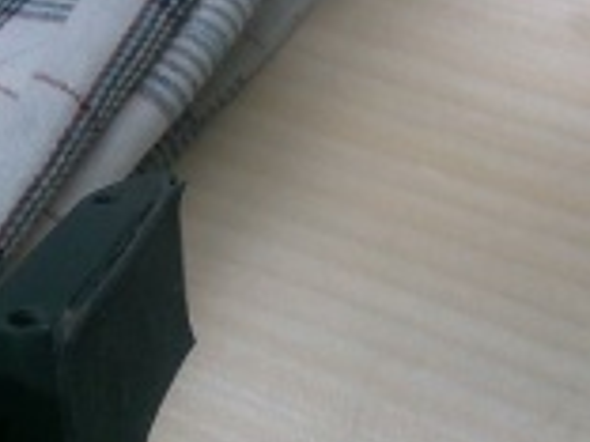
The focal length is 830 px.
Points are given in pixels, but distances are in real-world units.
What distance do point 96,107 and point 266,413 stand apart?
0.229 ft

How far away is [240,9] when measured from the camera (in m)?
0.178

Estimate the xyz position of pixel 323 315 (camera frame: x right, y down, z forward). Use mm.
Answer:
(7, 21, 182)

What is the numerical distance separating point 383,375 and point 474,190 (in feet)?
0.169

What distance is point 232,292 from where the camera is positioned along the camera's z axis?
0.187 metres

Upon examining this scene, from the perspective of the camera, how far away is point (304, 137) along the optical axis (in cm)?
20.8

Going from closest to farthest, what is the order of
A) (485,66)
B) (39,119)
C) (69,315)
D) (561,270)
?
(69,315)
(39,119)
(561,270)
(485,66)

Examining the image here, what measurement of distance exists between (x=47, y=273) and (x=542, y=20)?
18.1 cm

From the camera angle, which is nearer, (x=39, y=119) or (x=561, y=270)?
(x=39, y=119)

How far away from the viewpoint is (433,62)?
0.715 feet

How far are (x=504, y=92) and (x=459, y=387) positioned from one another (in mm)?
81

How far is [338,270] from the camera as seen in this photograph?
7.38 inches

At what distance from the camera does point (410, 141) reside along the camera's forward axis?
205 mm

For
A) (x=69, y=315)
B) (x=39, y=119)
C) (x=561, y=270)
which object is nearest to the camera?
(x=69, y=315)

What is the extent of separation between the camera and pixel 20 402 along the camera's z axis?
7.1 cm

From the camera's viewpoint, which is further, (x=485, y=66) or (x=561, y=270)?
(x=485, y=66)

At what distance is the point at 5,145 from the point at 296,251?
70 millimetres

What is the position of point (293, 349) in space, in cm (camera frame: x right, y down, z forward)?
(0.0, 2.7, 17.9)

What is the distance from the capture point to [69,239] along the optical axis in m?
0.086

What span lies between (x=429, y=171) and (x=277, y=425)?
0.071 metres

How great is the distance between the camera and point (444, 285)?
183 mm

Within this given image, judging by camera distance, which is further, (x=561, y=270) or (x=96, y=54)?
(x=561, y=270)

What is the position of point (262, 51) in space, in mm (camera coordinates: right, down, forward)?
(-8, -46, 220)
